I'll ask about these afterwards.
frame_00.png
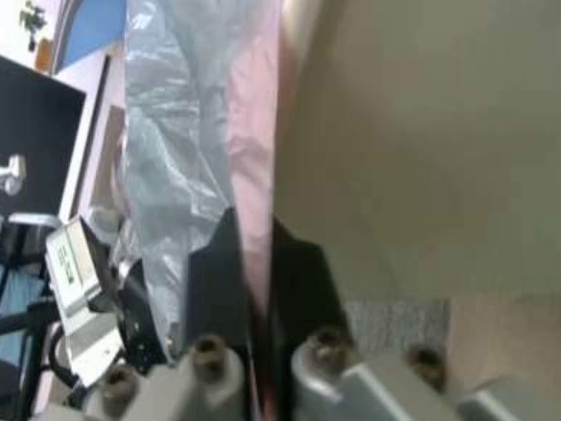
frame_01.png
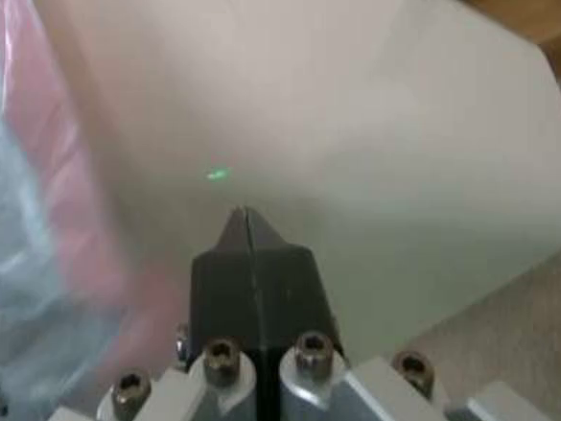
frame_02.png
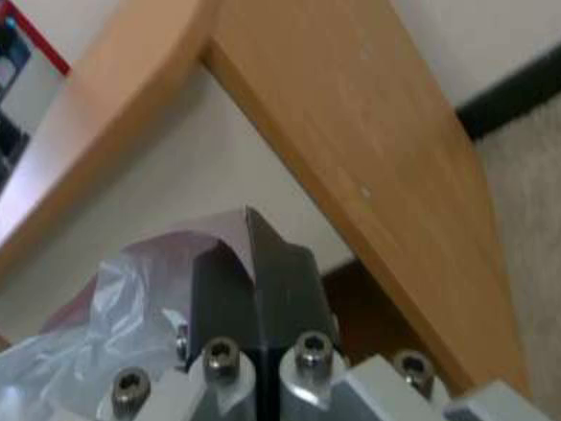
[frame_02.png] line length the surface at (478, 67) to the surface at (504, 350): 0.3 m.
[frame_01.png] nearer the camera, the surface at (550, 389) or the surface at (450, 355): The surface at (550, 389).
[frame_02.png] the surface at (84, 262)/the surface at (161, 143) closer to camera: The surface at (161, 143).
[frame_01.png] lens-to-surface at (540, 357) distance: 0.4 m.
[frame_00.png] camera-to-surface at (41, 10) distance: 5.0 m.
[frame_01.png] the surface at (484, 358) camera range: 0.5 m.
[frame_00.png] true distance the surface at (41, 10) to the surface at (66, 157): 1.3 m.
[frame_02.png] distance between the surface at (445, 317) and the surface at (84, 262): 0.3 m.
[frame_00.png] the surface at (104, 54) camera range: 5.5 m.
